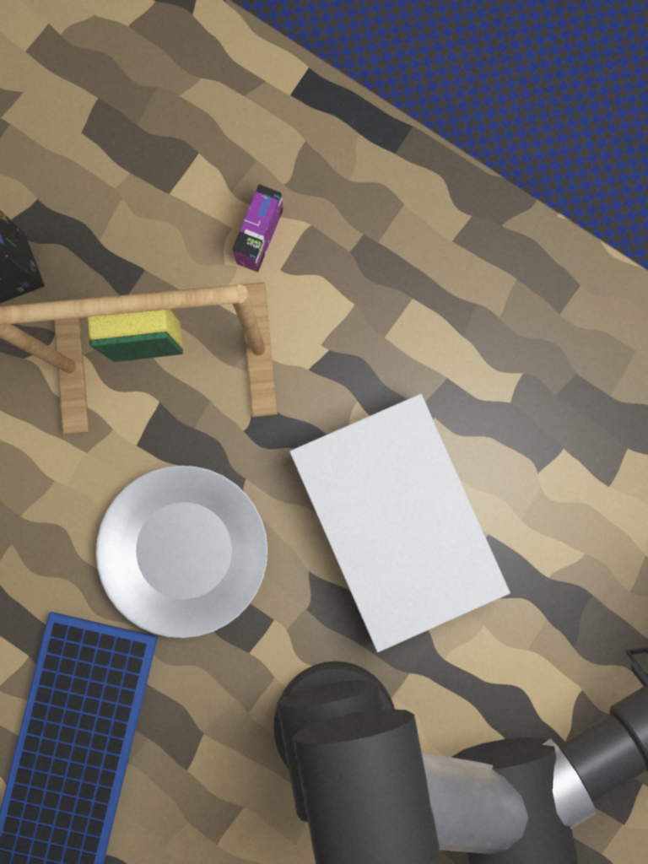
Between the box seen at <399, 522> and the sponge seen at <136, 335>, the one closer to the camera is the sponge.
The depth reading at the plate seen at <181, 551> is 124 cm.
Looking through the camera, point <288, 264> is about 127 cm away.
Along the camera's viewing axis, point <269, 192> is 120 cm out.
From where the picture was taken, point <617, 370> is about 126 cm away.
